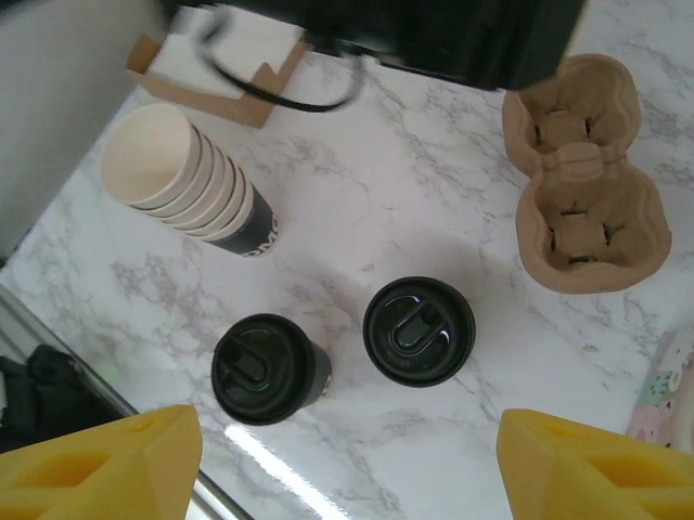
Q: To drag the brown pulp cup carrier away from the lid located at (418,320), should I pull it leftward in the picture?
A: No.
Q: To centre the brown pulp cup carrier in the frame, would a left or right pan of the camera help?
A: Right.
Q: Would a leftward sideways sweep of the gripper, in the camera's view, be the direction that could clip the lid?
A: No.
